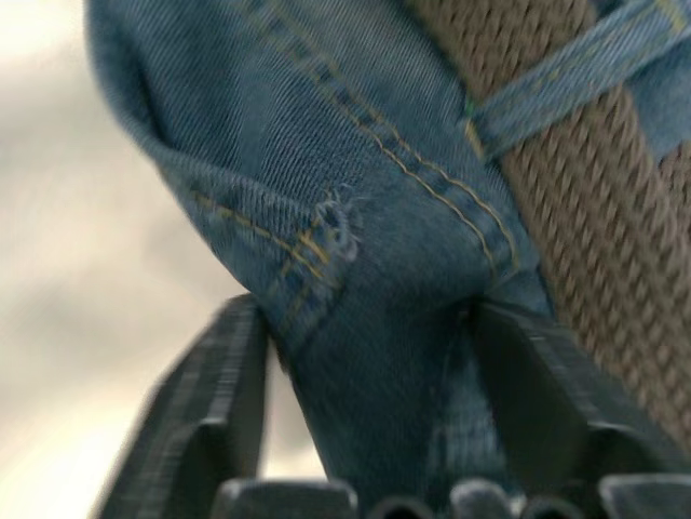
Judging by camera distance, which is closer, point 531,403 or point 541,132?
point 531,403

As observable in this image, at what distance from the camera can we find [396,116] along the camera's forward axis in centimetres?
9.7

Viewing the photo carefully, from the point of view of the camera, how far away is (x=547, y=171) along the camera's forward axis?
0.096m

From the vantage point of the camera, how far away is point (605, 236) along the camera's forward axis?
0.101m

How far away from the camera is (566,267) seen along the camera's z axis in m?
0.099

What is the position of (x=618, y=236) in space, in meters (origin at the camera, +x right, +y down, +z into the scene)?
(0.067, -0.006, 0.103)

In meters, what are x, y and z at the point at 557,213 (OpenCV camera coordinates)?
(0.049, -0.010, 0.097)

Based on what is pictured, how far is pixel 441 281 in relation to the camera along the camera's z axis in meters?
0.087

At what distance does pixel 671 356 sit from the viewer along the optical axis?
102mm

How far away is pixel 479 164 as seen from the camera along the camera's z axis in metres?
0.098

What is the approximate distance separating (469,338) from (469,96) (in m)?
0.060

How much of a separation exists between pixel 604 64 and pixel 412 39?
1.81 inches

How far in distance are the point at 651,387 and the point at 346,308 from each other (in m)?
0.076

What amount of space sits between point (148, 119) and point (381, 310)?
0.062 meters

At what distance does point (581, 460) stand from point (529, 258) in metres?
0.048

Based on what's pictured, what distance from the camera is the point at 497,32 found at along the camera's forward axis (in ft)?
0.345

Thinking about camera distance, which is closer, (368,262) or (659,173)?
(368,262)

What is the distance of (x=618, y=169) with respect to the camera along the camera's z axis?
104mm

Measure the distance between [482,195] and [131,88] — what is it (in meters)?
0.078

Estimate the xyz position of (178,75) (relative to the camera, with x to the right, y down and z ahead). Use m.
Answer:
(-0.035, -0.038, 0.087)

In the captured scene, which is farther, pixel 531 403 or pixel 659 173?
pixel 659 173
